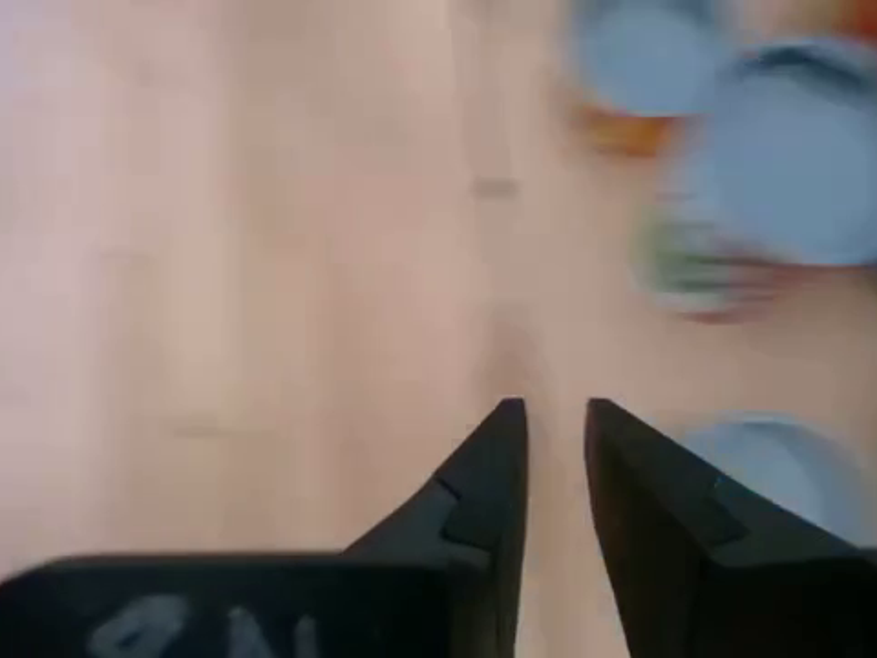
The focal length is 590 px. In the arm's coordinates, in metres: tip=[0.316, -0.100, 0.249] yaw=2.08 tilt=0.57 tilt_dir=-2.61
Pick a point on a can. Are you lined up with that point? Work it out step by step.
Can: pixel (653, 48)
Spot straight below the gripper: (533, 448)
Gap right in the image ≈ 0.043 m
Gap up in the image ≈ 0.144 m
Image right, in the arm's axes = (cos(yaw), sin(yaw)) = (cos(2.08), sin(2.08)) = (-0.487, 0.873)
Image up, in the arm's axes = (-sin(yaw), cos(yaw)) = (-0.873, -0.487)
Move = gap right × image right + gap up × image up = 0.043 × (-0.487, 0.873) + 0.144 × (-0.873, -0.487) = (-0.147, -0.033) m
Goal = tip + move = (0.316, -0.100) + (-0.147, -0.033) = (0.169, -0.133) m
Length of the move = √((-0.147)² + (-0.033)²) = 0.151 m
Lined up (within 0.02 m)? 0.151 ≥ 0.02, so no
